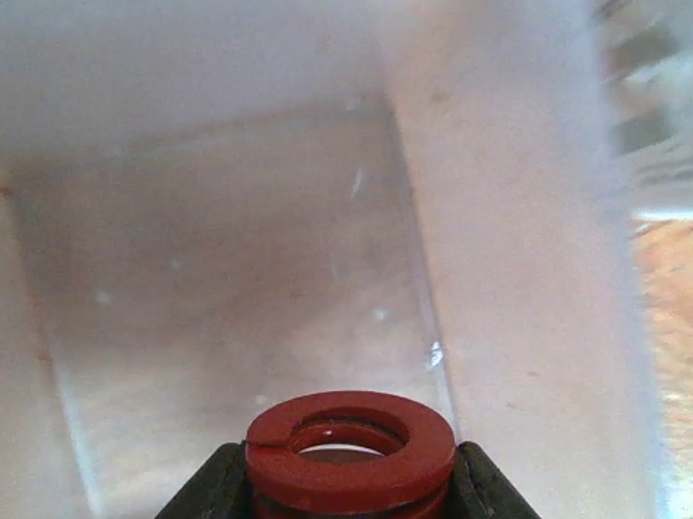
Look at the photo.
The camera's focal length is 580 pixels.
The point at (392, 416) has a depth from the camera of 8.7 centimetres.
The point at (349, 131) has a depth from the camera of 13.4 centimetres.
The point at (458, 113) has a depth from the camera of 13.6 centimetres.
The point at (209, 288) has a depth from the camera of 13.3 centimetres.
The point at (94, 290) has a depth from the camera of 13.0 centimetres.
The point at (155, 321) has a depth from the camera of 13.2 centimetres.
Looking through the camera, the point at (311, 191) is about 13.4 centimetres away.
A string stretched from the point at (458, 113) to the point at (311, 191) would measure 3.9 centimetres.
